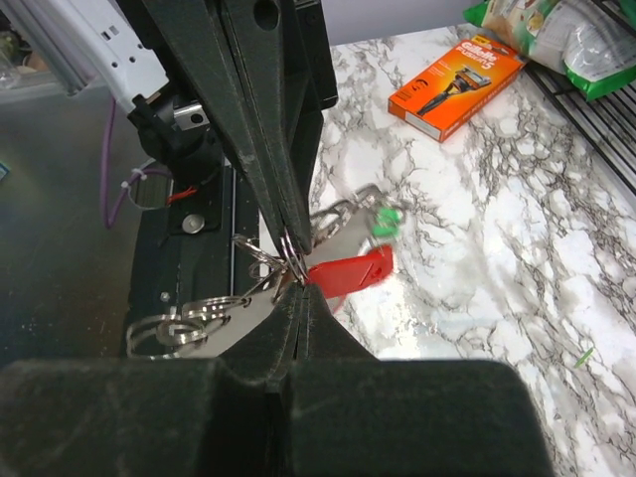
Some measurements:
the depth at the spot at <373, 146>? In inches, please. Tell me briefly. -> 21.6 inches or so.
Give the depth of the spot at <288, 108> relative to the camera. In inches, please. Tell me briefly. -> About 6.1 inches.
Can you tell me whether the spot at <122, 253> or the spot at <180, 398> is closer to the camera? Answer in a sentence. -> The spot at <180, 398> is nearer the lens.
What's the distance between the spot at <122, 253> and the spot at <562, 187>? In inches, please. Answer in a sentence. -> They're about 22.1 inches apart.
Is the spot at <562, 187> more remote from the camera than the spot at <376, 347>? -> yep
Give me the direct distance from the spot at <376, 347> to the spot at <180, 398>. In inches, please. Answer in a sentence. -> I get 15.4 inches.
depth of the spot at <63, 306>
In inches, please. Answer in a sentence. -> I'd say 18.7 inches.
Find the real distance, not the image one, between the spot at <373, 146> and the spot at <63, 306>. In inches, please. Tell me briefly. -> Around 17.8 inches, point to point.
